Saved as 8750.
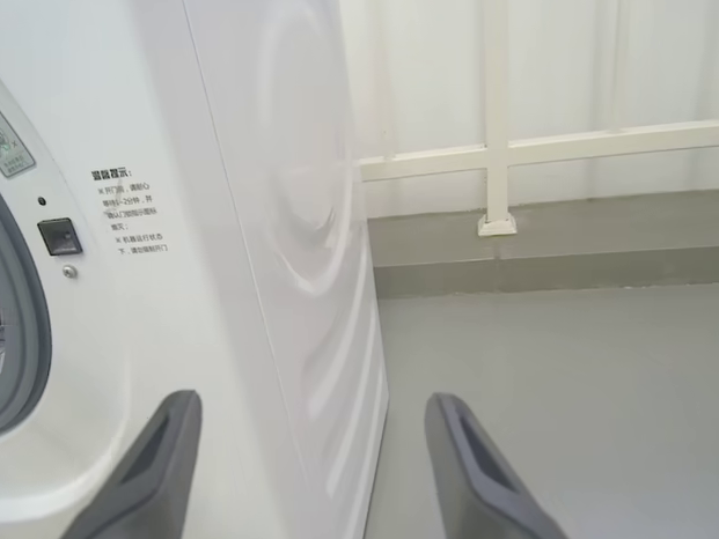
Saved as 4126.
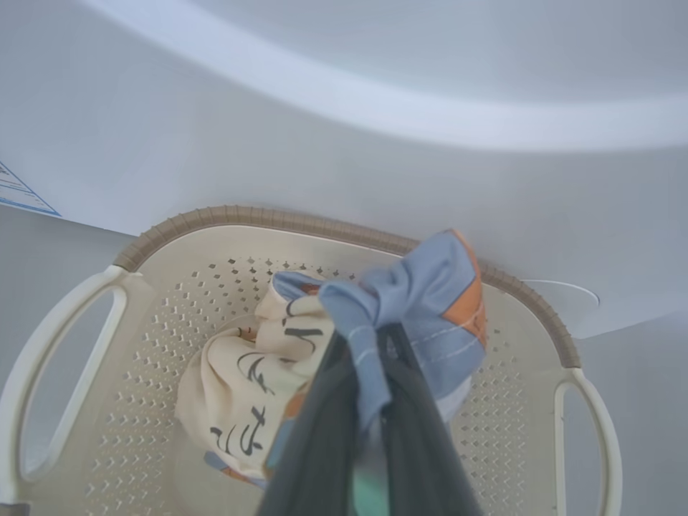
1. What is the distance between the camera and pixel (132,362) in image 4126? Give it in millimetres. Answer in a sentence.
I'd estimate 247 millimetres.
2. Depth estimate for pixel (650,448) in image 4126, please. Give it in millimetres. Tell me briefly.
Around 357 millimetres.
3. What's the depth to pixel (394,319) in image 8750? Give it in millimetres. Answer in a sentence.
I'd estimate 1127 millimetres.
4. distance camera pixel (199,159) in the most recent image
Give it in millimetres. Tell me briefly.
Maybe 223 millimetres.
